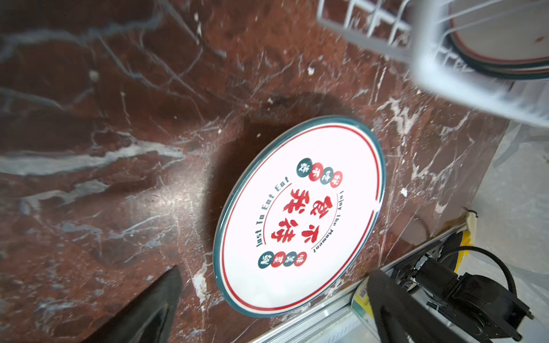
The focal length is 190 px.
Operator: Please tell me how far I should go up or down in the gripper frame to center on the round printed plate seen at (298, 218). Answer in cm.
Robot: 4.1 centimetres down
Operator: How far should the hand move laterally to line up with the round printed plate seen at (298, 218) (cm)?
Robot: 2.7 centimetres to the right
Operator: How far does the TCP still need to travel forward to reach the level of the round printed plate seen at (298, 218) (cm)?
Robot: approx. 9.3 centimetres
